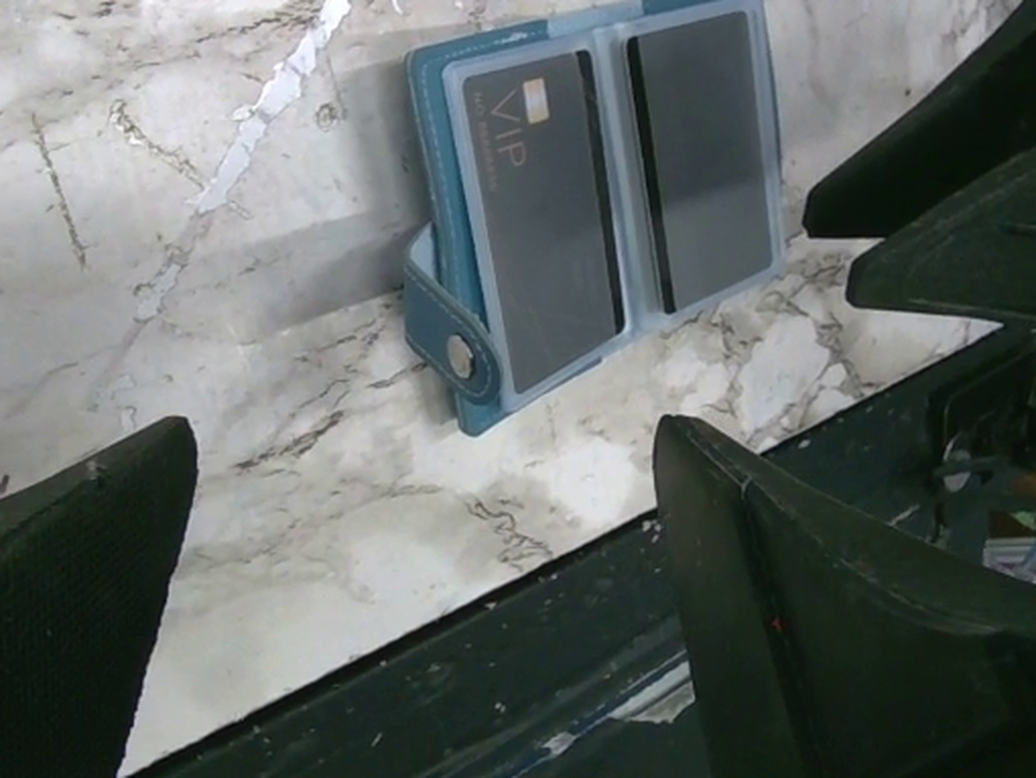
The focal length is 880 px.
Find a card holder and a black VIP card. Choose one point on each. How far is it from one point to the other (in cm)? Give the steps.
Card holder: pixel (594, 110), depth ~ 25.2 cm
Black VIP card: pixel (527, 100), depth ~ 23.2 cm
Gap across the image ~ 2.1 cm
Depth gap = 25.2 - 23.2 = 2.0 cm
Total distance = sqrt(gap across the image**2 + depth gap**2) = sqrt(2.1**2 + 2.0**2) = 2.9 cm
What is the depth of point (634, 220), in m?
0.267
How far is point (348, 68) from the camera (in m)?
0.218
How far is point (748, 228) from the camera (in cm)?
29.3
